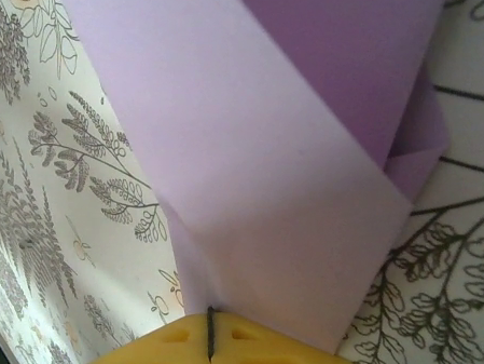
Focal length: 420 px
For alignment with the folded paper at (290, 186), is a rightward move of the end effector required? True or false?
True.
